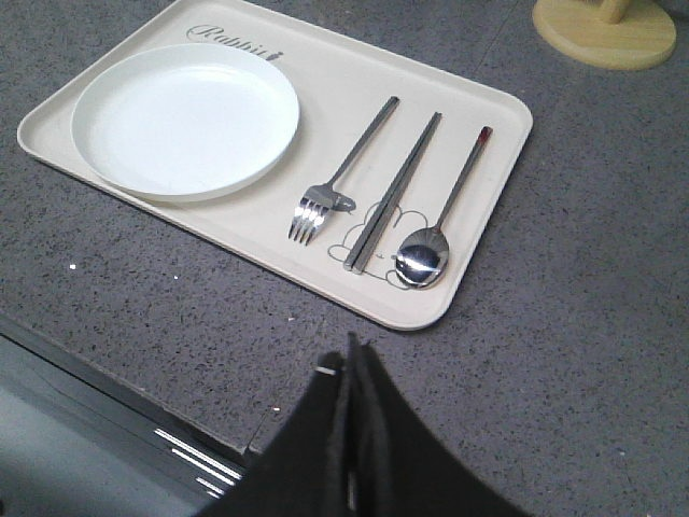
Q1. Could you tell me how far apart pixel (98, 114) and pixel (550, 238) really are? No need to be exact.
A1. Around 38 centimetres, point to point.

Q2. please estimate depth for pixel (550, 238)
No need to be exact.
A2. It's roughly 41 centimetres from the lens.

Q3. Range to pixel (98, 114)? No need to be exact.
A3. Its depth is about 45 centimetres.

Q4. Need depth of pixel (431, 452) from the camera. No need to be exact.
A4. Somewhere near 7 centimetres.

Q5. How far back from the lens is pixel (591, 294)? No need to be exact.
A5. 38 centimetres.

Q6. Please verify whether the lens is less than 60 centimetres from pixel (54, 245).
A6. Yes

